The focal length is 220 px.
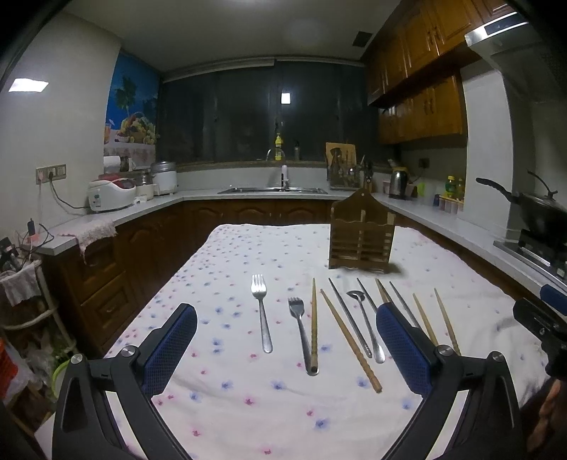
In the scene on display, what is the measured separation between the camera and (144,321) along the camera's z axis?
309 millimetres

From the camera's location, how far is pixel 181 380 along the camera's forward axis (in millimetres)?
207

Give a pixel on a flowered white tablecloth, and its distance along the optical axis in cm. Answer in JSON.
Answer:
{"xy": [269, 400], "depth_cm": 19.6}

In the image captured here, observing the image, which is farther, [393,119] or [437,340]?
[393,119]

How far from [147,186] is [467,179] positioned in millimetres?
2161

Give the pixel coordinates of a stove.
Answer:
(533, 254)

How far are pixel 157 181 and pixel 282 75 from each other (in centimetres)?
169.7

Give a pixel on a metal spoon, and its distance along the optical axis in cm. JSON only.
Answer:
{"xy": [365, 323], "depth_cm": 32.3}

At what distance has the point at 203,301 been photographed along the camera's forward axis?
38.8cm

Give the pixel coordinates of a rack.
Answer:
(32, 318)

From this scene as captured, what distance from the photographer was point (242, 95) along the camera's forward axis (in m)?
1.98

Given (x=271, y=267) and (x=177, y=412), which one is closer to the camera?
(x=177, y=412)

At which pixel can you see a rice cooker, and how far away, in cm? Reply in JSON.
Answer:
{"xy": [112, 194], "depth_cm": 103.1}

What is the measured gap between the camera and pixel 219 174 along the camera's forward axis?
2.15 meters

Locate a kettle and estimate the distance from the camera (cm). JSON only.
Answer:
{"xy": [398, 184], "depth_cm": 168.4}

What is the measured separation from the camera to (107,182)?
1.01 m

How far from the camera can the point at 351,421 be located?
0.16 metres

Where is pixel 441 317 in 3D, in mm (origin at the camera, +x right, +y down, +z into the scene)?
(284, 141, 305)

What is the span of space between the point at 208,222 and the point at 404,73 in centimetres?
190.1

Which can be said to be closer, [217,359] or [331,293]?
[217,359]

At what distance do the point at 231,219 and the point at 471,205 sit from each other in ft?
5.31

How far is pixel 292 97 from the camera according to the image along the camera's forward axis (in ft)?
6.52

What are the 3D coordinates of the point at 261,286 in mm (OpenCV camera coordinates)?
(-46, 97, 449)
